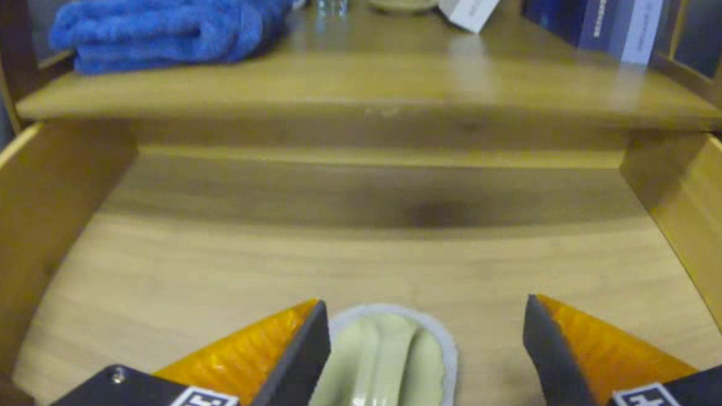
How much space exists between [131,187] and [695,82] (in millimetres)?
510

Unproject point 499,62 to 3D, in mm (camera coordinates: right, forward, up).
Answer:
(104, 276, 122)

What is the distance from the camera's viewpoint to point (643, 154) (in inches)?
11.89

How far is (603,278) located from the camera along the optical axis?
25.0 cm

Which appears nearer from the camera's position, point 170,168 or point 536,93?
point 536,93

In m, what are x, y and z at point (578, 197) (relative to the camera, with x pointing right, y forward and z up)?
(0.193, 0.323, 0.001)

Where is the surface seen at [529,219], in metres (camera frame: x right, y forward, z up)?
(0.135, 0.305, -0.018)

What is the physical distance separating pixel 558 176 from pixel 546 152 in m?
0.03

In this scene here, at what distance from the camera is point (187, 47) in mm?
240

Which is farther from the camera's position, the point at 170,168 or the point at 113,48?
the point at 170,168

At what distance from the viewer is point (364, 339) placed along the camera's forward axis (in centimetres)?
20.3

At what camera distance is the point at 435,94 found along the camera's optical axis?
22.3 centimetres

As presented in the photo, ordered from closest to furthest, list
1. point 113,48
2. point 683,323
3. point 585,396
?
1. point 585,396
2. point 683,323
3. point 113,48

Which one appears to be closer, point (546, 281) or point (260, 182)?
point (546, 281)

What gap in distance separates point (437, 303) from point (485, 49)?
0.24 metres

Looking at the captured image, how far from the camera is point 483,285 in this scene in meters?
0.26

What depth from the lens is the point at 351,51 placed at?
28.5 centimetres

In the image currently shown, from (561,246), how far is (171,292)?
286 millimetres

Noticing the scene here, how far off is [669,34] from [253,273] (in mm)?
420

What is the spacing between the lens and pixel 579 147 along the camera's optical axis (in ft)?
1.11

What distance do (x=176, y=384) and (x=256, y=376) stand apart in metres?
0.02

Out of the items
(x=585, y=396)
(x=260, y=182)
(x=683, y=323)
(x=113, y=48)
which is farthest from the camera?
(x=260, y=182)

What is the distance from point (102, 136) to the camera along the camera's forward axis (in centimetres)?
30.1
